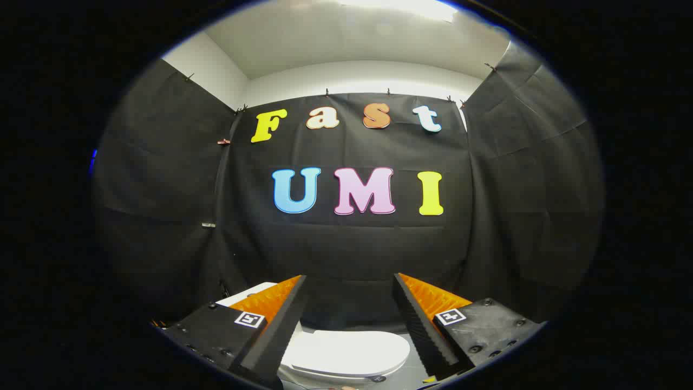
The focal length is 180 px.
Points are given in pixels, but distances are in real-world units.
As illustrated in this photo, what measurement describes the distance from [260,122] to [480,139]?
1.825 metres

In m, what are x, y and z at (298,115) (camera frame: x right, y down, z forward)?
(-0.448, -0.844, 1.286)

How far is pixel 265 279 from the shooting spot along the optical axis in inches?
37.94

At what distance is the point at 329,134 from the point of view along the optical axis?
3.900 ft

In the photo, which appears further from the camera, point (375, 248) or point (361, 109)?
point (361, 109)

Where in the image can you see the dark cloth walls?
(162,189)

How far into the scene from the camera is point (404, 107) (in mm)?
1233

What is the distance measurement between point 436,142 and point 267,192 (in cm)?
123.5

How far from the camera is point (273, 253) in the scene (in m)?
0.968

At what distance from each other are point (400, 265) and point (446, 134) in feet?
3.685

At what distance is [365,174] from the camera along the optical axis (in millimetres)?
1070

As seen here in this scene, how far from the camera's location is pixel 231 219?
1026 millimetres

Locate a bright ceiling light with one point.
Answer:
[400, 6]

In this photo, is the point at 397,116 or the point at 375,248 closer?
the point at 375,248

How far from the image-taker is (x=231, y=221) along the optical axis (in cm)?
102.2

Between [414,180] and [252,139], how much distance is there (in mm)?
1322

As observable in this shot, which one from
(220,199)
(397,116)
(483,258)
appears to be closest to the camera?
(483,258)

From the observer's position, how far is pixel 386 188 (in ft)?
3.385

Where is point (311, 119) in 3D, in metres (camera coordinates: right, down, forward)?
(-0.319, -0.752, 1.251)

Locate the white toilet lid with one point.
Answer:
[346, 352]
